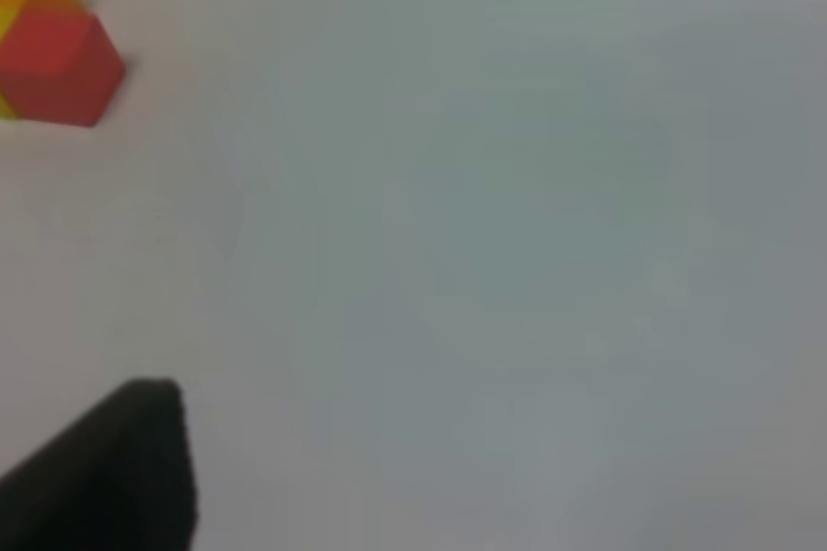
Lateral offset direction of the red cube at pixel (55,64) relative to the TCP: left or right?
Left, judging by the image.
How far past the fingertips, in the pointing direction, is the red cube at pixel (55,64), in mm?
Roughly 335 mm ahead of the tips.
